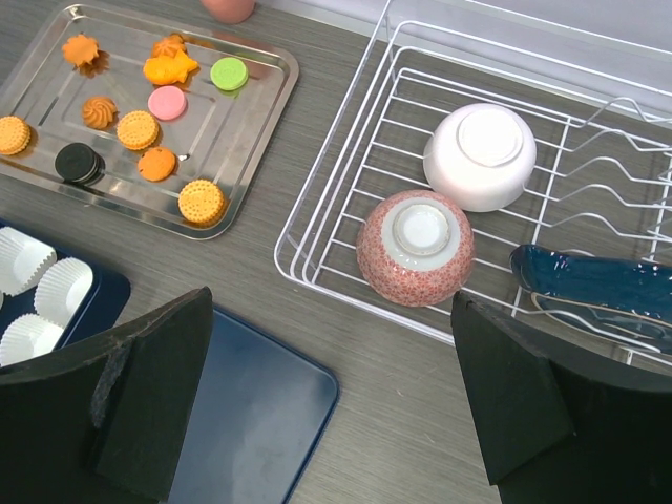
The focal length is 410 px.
Input: Of the two upright gridlines in a rule-of-thirds overlay, which one, right or left, is more distant from the orange flower cookie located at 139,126?
Output: right
Input: Sliding the white bowl located at 479,160 straight sideways out of the frame, which way is the longer trip, left or right?
Output: left
